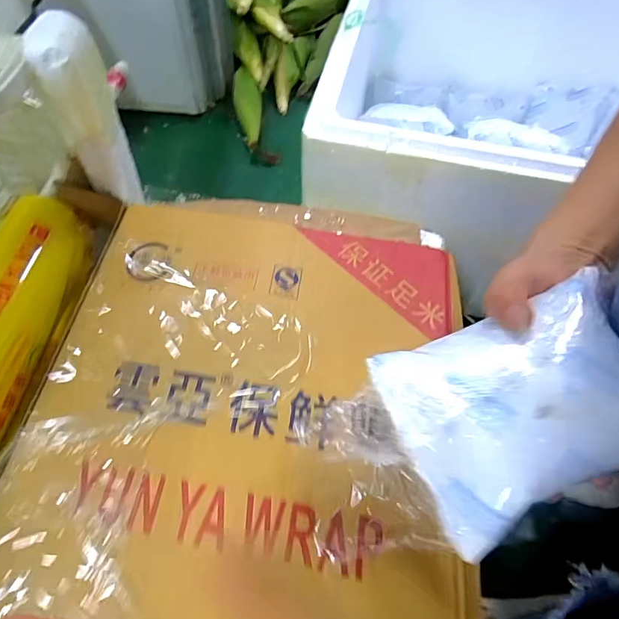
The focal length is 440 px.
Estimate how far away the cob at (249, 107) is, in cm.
94.8
